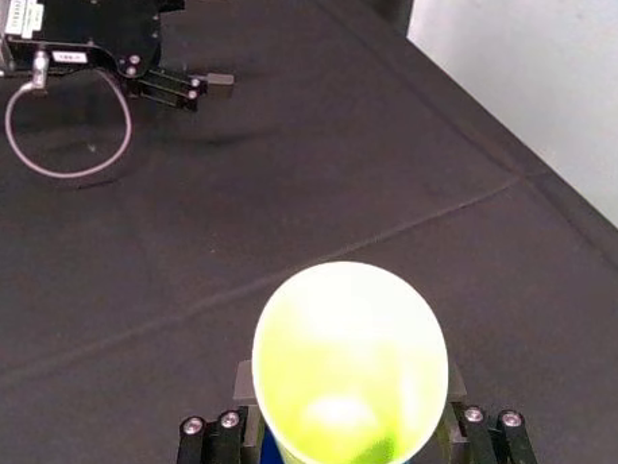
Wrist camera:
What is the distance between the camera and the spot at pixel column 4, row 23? 34 cm
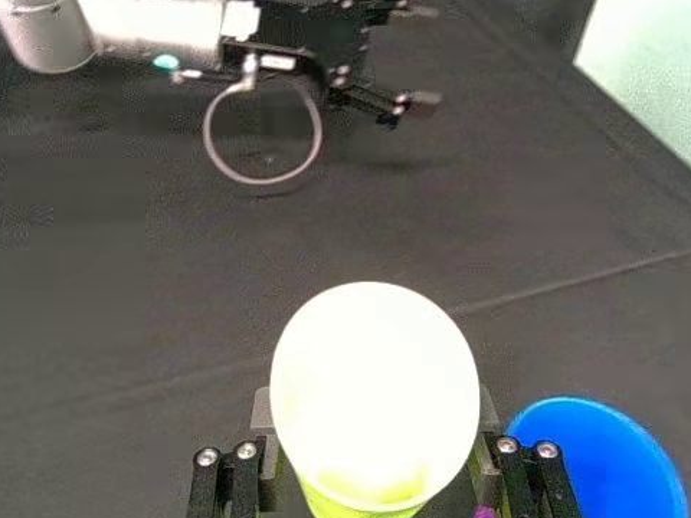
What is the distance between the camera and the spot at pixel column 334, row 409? 19 cm
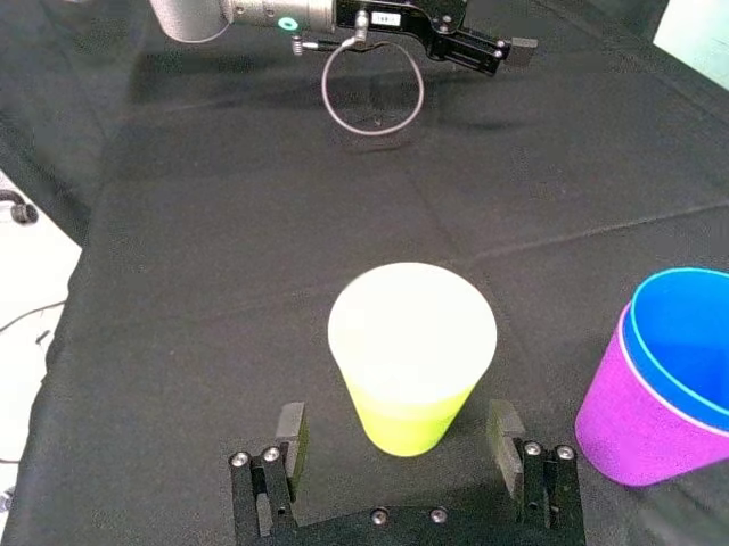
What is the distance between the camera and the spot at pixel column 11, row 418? 100 cm
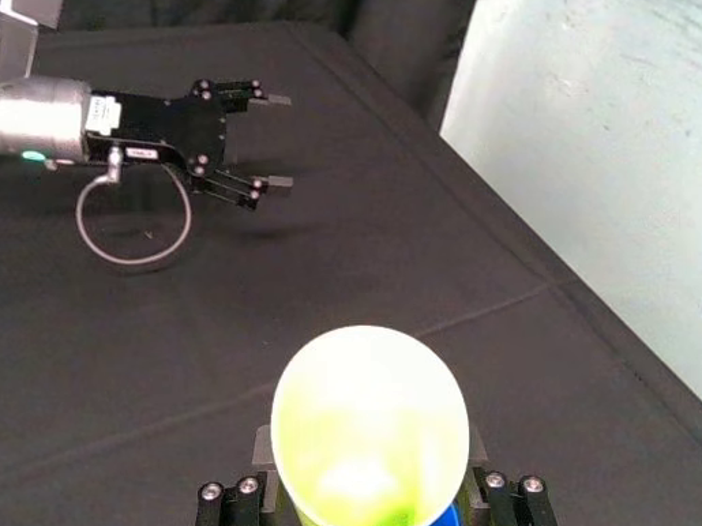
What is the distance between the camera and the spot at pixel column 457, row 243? 52 cm
